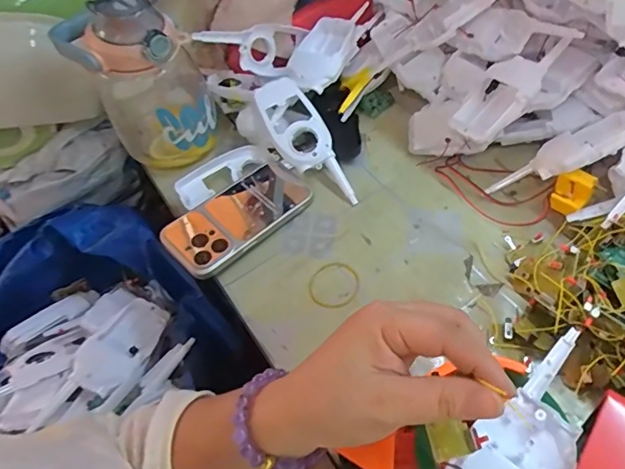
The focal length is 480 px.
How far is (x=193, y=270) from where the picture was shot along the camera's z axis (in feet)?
1.610

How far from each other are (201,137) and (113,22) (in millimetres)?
147

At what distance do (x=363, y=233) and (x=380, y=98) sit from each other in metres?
0.207

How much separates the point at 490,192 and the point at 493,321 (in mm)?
147

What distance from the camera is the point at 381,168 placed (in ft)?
1.825

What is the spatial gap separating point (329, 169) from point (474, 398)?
357 millimetres

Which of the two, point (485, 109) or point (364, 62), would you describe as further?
point (364, 62)

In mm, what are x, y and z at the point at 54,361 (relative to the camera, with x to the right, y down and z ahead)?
(-281, 141, 602)

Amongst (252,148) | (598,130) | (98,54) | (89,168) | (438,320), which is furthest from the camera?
(89,168)

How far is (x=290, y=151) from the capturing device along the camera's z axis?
1.776 feet

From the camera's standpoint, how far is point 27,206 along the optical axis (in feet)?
2.605

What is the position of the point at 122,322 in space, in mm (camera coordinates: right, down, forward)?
(-218, 103, 621)

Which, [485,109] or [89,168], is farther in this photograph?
[89,168]

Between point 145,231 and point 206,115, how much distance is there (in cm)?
16.0

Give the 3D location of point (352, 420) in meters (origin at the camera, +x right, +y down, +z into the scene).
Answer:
(0.020, 0.090, 0.238)

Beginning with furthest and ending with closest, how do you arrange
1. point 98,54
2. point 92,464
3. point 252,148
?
point 252,148
point 98,54
point 92,464

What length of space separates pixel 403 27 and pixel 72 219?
0.476 meters

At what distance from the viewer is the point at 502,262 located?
0.443 m

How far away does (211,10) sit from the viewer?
59.6 centimetres

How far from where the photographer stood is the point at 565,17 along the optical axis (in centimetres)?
48.1

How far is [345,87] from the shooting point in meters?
0.598

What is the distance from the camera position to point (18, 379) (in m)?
0.586

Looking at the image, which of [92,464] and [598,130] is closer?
[92,464]
